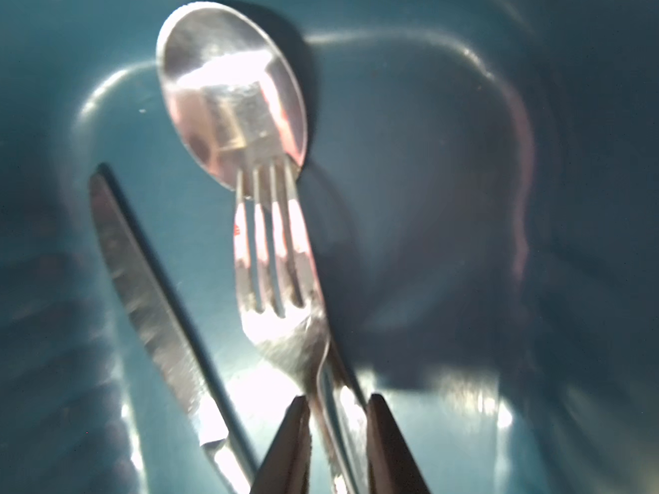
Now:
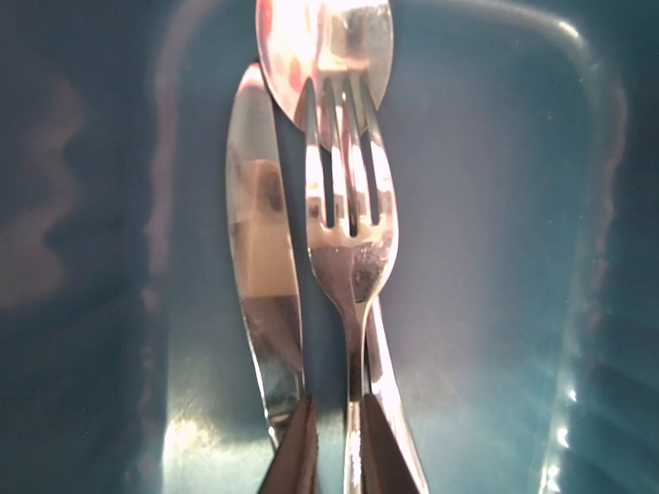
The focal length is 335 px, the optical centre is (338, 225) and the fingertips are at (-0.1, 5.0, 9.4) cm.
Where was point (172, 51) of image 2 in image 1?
[81, 151]
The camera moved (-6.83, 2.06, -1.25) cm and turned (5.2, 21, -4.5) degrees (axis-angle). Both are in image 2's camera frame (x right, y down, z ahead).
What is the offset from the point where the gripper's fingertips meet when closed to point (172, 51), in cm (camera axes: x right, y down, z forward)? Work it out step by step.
Match in image 1: (81, 151)
Lens distortion: small
With the camera's turn undone = (81, 151) rotated by (-5.2, -21, 4.5) degrees = (-184, 119)
Shift in x = -184 - 172 = -356 px
Pixels from centre = -184 - 338 = -522 px
Depth = (focal length * move right - pixels from centre * move ahead) / shift = (335 * (-6.83) - (-522) * (-1.25)) / (-356) = (-2288.05 - 652.5) / (-356) = -2940.55 / (-356) = 8.3 cm
Right of the camera ~ -4.1 cm
Down from the camera ~ -4.0 cm
Offset = (right, down, depth) - fingertips = (-4.1, -4.0, 8.3) - (-0.1, 5.0, 9.4) = (-4.0, -9.0, -1.1) cm
Between the fingers? no
